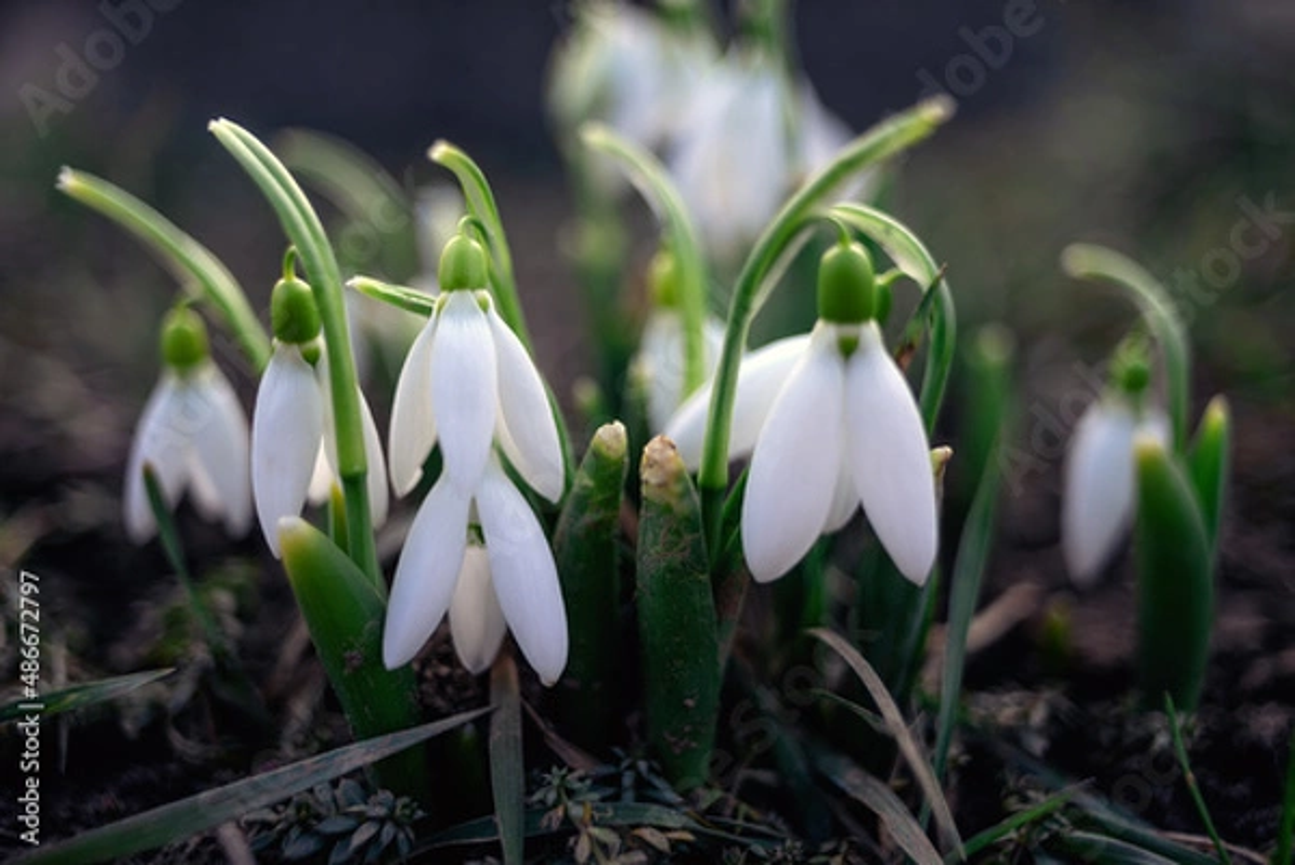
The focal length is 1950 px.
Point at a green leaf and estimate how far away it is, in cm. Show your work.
Pixel: (676, 622)
Endpoints: (663, 436), (689, 786)
Span in the image = √((689 - 663)² + (786 - 436)²) = 351 px
True span ≈ 3.3 cm
Depth = focal length × true span / span in the image = 1950 × 3.3 / 351 = 18.3 cm
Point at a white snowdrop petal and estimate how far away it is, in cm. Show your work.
Pixel: (890, 458)
Endpoints: (864, 326), (918, 583)
Span in the image = √((918 - 864)² + (583 - 326)²) = 263 px
True span ≈ 2.4 cm
Depth = focal length × true span / span in the image = 1950 × 2.4 / 263 = 17.8 cm
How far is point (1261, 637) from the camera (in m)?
0.24
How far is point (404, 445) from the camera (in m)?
0.18
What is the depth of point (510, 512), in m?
0.18
